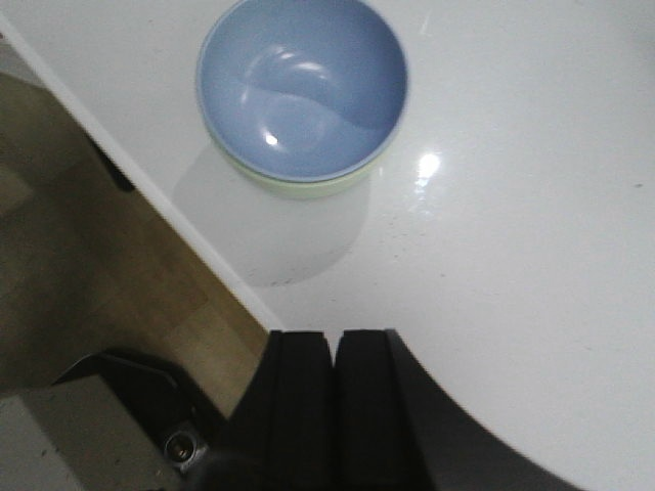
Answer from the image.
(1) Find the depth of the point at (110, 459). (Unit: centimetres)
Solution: 69.3 centimetres
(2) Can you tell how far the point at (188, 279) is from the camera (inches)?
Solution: 44.4 inches
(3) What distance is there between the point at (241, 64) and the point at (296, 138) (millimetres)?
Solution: 63 millimetres
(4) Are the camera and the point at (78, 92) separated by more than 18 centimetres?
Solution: yep
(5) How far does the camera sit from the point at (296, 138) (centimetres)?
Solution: 36.8 centimetres
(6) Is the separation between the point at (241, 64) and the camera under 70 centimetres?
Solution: yep
